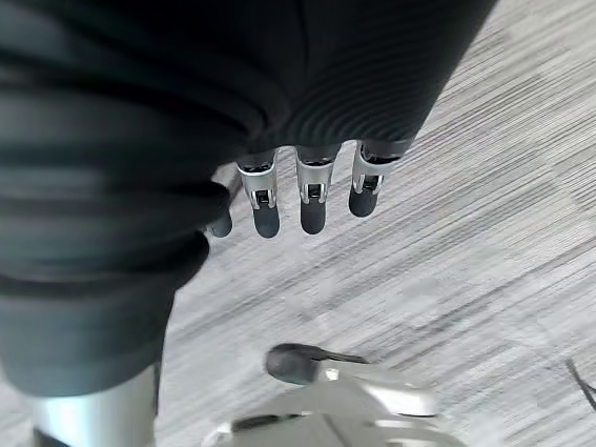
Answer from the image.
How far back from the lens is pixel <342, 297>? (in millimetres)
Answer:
615 mm
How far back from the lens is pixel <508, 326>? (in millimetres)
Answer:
621 mm
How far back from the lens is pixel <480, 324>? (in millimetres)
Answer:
619 mm
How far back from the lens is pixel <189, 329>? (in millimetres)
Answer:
607 mm
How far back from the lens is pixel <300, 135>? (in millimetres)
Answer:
88 mm
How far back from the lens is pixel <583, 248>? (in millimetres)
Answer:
637 mm
